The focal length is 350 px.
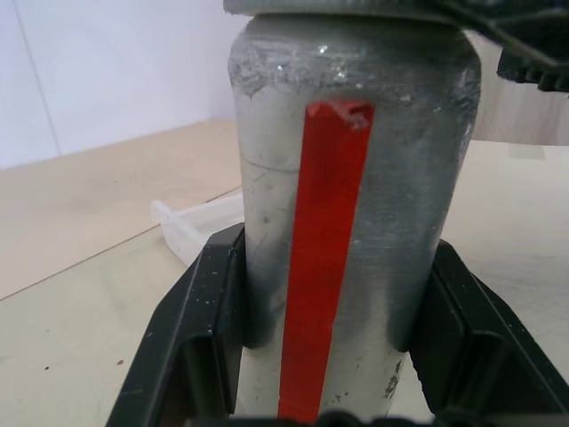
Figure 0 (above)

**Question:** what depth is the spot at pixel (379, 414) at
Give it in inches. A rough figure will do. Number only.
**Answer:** 4

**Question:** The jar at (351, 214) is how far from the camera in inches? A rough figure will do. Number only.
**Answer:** 2

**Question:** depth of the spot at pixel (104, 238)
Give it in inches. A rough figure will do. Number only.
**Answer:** 12

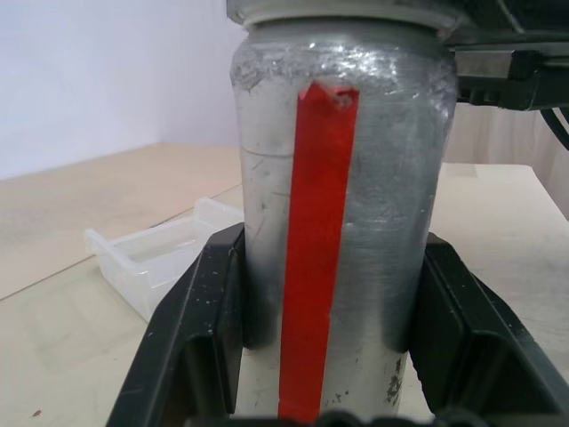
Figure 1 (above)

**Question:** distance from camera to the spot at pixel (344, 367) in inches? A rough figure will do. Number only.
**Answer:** 3

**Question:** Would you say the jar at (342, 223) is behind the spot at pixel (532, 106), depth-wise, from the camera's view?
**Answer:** nope

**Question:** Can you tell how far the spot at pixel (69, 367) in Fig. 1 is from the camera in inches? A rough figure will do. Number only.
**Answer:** 7

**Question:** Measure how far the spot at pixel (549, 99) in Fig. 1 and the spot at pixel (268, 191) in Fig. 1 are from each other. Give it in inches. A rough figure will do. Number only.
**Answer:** 3

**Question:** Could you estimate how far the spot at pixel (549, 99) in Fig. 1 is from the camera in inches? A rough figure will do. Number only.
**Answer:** 3

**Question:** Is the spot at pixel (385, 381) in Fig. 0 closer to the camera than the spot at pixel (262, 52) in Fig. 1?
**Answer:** nope

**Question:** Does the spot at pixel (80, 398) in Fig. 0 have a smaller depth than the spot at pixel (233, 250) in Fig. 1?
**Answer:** nope

